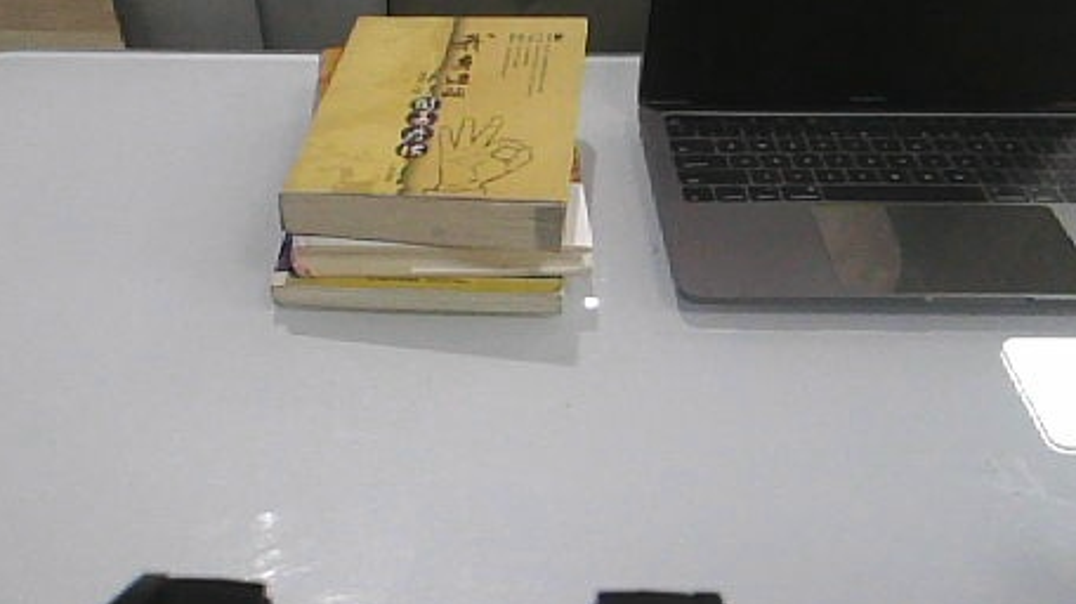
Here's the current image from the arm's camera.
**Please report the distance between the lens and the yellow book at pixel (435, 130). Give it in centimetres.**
The yellow book at pixel (435, 130) sits about 62.0 centimetres away.

